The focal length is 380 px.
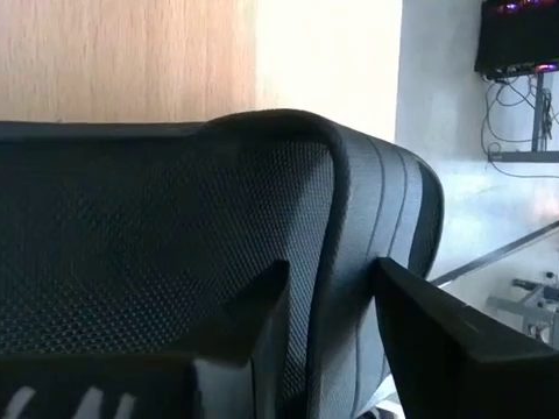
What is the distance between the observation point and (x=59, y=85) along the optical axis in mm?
225

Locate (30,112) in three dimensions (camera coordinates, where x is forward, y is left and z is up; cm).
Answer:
(21.8, 14.0, 5.5)

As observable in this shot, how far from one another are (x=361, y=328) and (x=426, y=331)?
0.138 feet

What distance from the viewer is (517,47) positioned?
219.5cm

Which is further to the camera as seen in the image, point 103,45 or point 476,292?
point 476,292

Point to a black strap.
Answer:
[131, 234]

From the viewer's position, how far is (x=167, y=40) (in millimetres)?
262

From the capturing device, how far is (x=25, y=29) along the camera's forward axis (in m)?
0.212

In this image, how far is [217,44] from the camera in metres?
0.284

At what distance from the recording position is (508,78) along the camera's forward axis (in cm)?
243.5

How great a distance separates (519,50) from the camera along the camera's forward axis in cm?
219.1

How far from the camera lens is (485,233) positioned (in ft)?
8.766

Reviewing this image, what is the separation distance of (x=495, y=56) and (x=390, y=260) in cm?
274.9

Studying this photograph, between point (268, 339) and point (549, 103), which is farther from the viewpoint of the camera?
point (549, 103)

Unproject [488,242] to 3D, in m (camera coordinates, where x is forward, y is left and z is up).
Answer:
(2.729, -1.568, -0.249)

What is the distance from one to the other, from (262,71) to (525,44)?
2.544 meters

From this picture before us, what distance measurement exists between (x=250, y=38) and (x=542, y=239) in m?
3.928

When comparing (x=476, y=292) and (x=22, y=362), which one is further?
(x=476, y=292)
